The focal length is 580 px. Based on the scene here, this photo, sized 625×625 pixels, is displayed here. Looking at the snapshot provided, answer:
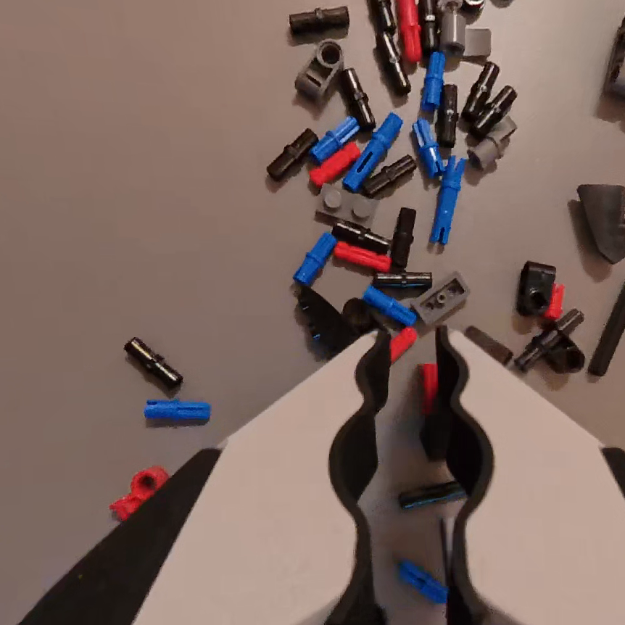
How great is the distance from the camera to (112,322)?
169mm

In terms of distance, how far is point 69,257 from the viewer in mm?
171

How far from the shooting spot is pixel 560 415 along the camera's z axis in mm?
94

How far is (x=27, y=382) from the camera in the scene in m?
0.168

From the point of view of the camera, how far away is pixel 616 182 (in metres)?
0.167

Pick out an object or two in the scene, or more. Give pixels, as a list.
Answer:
- red pin (404, 341)

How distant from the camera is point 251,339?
16.7 cm

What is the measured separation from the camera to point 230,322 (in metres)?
0.168

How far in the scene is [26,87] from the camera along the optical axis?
0.579ft
